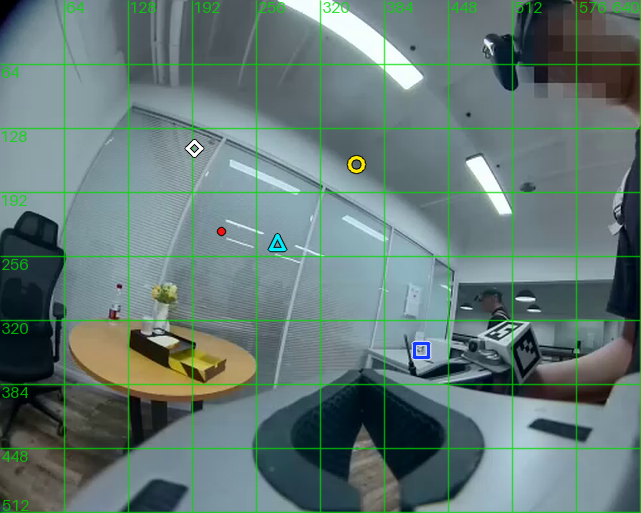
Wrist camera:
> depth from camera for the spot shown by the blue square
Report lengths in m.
Around 2.19 m.
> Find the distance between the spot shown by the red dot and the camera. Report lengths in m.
Around 1.59 m.
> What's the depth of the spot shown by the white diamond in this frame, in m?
Around 1.53 m.
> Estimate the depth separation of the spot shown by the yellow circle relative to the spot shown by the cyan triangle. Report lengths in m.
Around 0.55 m.
